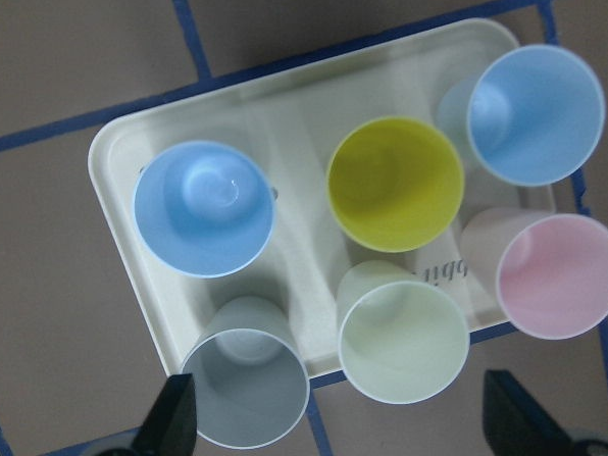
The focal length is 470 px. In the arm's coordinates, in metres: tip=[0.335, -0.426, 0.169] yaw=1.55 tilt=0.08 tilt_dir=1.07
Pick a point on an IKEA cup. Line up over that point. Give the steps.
IKEA cup: at (552, 267)
Spot straight below the gripper: (303, 261)
Error right in the picture ≈ 0.151 m
Error up in the picture ≈ 0.000 m
Picture right, in the arm's axes = (cos(yaw), sin(yaw)) = (cos(1.55), sin(1.55)) = (0.021, 1.000)
Picture up, in the arm's axes = (-sin(yaw), cos(yaw)) = (-1.000, 0.021)
Move = error right × picture right + error up × picture up = 0.151 × (0.021, 1.000) + 0.000 × (-1.000, 0.021) = (0.003, 0.151) m
Goal = tip + move = (0.335, -0.426) + (0.003, 0.151) = (0.338, -0.275) m
Length of the move = √(0.003² + 0.151²) = 0.151 m
Lined up before the move (within 0.02 m)? 0.151 ≥ 0.02, so no
